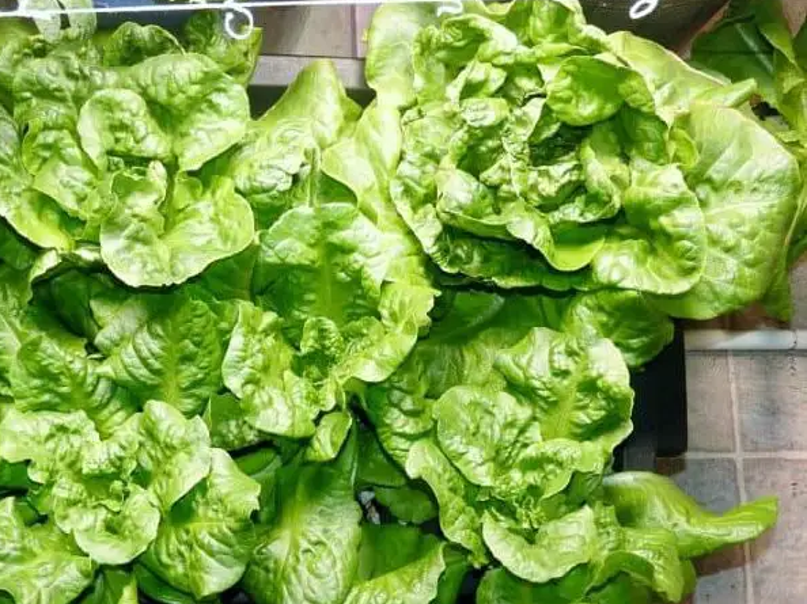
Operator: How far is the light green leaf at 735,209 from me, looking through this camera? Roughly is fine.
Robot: Around 112 cm.
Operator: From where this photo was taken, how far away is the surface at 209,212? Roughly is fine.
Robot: Around 113 cm.
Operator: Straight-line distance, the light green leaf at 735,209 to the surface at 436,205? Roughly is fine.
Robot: Around 18 cm.
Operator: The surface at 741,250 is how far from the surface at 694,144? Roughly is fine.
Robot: Around 7 cm.
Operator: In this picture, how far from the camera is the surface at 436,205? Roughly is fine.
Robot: Around 112 cm.
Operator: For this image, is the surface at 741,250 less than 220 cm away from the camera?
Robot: Yes.
